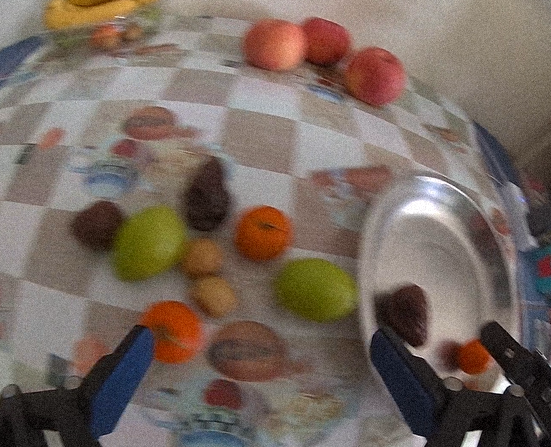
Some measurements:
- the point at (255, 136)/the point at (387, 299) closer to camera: the point at (387, 299)
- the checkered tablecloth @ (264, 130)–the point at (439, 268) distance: 21.6 cm
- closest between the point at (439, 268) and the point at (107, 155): the point at (107, 155)
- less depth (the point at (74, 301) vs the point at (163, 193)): the point at (74, 301)
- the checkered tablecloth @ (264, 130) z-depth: 22.9 cm
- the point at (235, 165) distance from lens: 20.9 cm
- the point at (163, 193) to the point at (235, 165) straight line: 6.2 cm
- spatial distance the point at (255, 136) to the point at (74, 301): 19.7 cm
